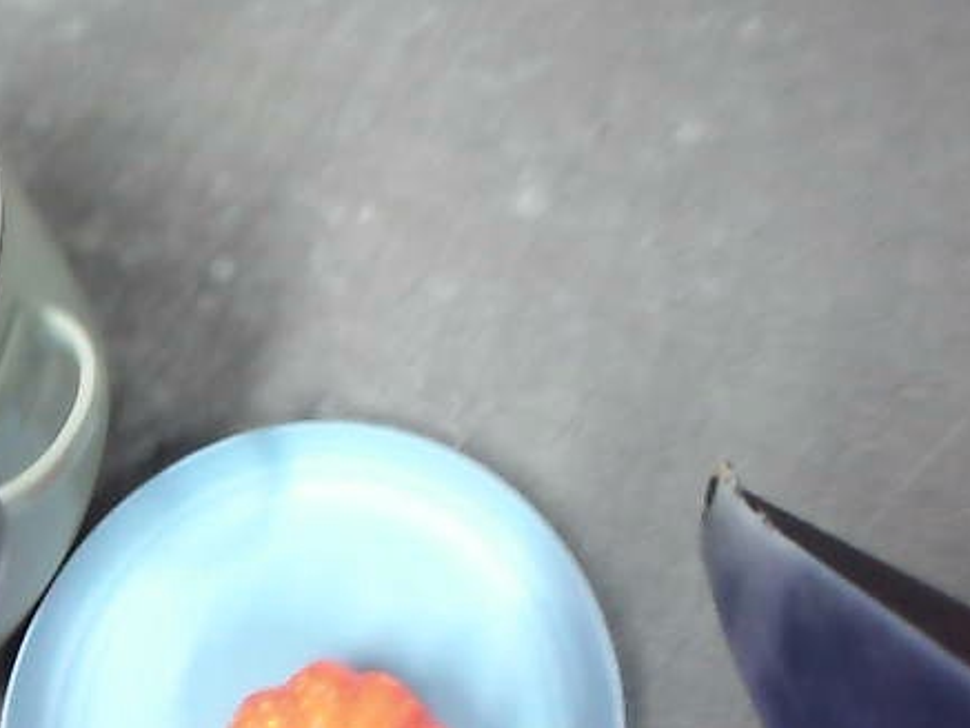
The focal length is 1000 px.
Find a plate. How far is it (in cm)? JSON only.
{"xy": [298, 544], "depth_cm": 37.5}
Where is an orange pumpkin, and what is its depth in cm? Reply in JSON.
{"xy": [336, 718], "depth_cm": 28.9}
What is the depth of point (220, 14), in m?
0.562
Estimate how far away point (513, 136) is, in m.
0.494
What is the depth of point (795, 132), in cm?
48.1
